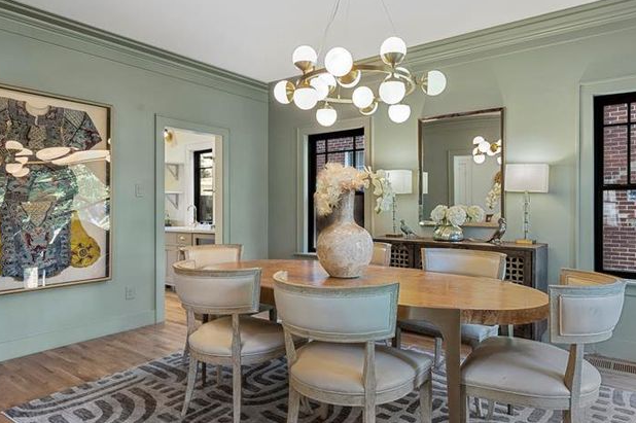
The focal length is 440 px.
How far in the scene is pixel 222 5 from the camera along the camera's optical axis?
3.38 meters

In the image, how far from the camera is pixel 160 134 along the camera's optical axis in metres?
4.57

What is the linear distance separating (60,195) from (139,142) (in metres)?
0.94

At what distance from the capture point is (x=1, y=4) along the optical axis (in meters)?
3.29

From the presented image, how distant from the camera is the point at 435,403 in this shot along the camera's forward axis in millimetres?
2795

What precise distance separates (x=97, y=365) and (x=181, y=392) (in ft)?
3.08

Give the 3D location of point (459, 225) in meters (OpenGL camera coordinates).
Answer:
(1.32, -0.13, -4.15)

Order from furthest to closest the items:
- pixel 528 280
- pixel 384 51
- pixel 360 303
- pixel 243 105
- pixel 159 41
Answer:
pixel 243 105 > pixel 159 41 > pixel 528 280 > pixel 384 51 > pixel 360 303

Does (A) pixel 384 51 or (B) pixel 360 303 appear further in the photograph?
(A) pixel 384 51

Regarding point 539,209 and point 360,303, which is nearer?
point 360,303

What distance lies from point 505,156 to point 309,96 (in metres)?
2.23

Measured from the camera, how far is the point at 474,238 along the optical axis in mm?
4236

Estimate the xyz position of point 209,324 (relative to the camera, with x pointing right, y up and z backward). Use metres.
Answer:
(-0.65, -0.67, -2.67)

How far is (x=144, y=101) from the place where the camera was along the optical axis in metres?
4.45

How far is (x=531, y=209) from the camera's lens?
3.93 meters

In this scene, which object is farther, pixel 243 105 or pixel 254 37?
pixel 243 105

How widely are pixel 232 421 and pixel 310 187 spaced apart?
3368 mm

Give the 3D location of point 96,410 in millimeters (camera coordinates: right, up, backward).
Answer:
(-1309, -1167, -2683)

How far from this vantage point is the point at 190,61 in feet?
15.5

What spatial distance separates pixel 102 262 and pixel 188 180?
117 inches

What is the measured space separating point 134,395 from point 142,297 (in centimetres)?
175

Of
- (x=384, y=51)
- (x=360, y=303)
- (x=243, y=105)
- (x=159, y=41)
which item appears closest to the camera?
(x=360, y=303)

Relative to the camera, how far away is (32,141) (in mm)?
3573
